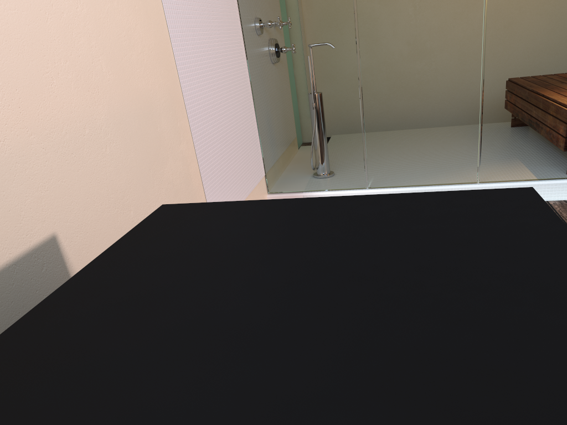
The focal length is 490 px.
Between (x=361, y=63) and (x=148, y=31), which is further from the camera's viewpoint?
(x=361, y=63)

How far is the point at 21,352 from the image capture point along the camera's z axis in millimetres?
626

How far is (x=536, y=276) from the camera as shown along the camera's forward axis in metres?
0.65

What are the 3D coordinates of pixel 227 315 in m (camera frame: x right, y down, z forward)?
(-0.07, 0.11, 0.65)

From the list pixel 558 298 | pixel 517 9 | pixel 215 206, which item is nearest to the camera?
pixel 558 298

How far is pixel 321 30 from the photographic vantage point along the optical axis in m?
2.85

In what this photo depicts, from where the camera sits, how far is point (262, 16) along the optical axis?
2883 mm

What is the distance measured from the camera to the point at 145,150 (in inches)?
68.0

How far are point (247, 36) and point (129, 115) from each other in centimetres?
155

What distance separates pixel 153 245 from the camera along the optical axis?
0.92m

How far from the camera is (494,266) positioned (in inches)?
27.2

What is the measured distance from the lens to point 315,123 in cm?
307

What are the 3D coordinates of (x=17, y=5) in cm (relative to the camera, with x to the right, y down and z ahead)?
(-64, -54, 117)

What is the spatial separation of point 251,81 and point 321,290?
2.58 metres

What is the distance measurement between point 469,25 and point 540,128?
73cm

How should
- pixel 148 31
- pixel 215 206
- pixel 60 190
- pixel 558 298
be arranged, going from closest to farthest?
pixel 558 298 < pixel 215 206 < pixel 60 190 < pixel 148 31

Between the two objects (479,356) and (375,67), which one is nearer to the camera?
(479,356)

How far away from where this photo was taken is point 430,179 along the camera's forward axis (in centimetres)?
309

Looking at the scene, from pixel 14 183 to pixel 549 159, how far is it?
284cm

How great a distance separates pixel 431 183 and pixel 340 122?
69cm

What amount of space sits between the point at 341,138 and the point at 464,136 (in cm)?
73

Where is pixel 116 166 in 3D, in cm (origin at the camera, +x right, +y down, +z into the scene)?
(-53, -21, 154)

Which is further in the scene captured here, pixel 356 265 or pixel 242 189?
pixel 242 189
